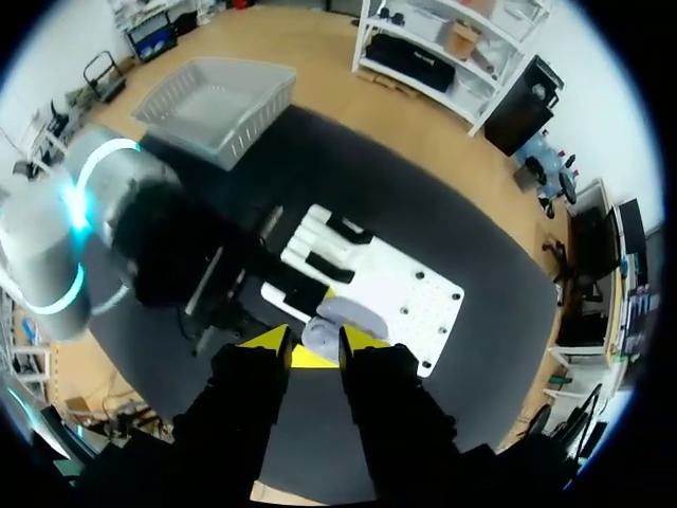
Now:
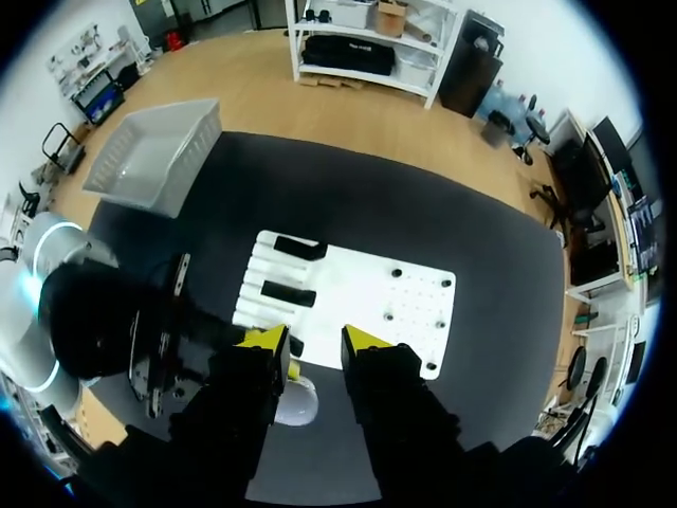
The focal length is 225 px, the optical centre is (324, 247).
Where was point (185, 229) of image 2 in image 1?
[235, 185]
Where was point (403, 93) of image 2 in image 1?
[452, 114]
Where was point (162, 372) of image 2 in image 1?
[225, 309]
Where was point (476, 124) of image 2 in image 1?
[512, 164]
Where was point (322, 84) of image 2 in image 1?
[377, 82]
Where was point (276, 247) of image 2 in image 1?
[328, 223]
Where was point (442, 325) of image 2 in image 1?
[444, 331]
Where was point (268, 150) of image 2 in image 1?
[332, 135]
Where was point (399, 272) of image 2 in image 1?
[422, 275]
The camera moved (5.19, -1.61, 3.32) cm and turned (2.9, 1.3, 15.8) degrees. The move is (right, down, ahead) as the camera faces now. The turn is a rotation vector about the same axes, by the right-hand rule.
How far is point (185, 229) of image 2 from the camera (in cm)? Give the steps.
In image 1: (235, 185)
Lens distortion: too large to triangulate
Depth by eye ≈ 31.9 cm
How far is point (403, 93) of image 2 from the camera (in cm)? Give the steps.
In image 1: (452, 114)
Lens distortion: too large to triangulate
Depth by eye ≈ 149.7 cm
